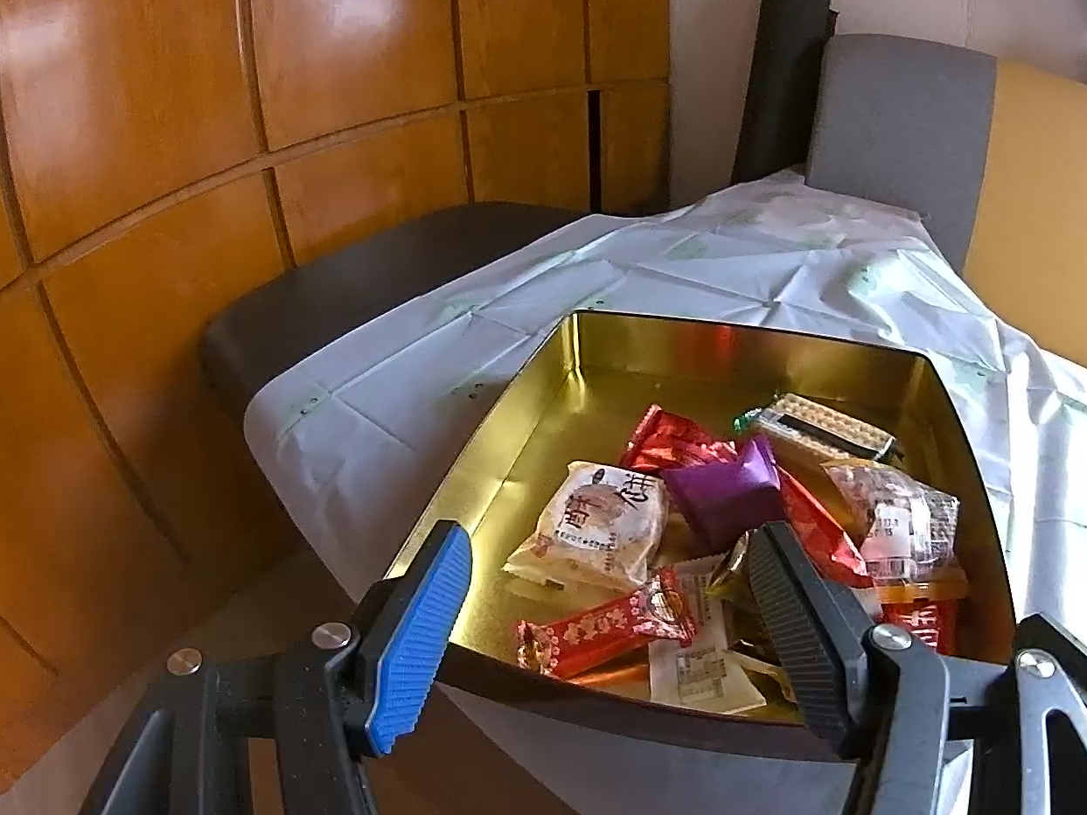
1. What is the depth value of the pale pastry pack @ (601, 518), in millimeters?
273 mm
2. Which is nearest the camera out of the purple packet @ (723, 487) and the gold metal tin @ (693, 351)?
The purple packet
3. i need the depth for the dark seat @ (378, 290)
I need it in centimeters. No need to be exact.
59 cm
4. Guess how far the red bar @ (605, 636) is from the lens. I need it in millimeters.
214 mm
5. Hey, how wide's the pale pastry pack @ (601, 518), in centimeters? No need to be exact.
6 cm
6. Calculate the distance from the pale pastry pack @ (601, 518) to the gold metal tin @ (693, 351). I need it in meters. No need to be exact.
0.17 m
